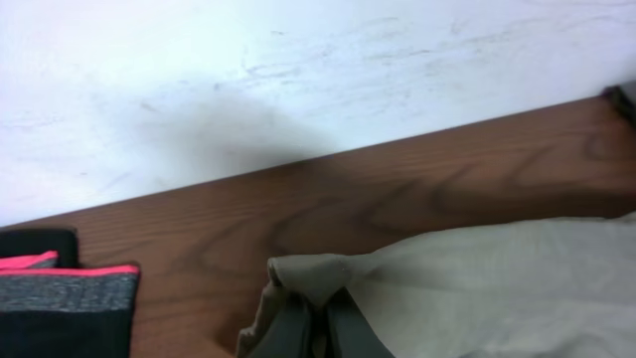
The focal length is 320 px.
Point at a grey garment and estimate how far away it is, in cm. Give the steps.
Position in the image: (32, 292)
Opposite edges: (68, 275), (68, 311)
Size in pixels = 311 - 275 = 36 px
Real size ≈ 3.5 cm
Depth = focal length × real size / size in pixels = 320 × 3.5 / 36 = 31.1 cm
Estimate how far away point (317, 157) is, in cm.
43.5
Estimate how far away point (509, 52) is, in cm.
36.8
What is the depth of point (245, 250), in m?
0.364
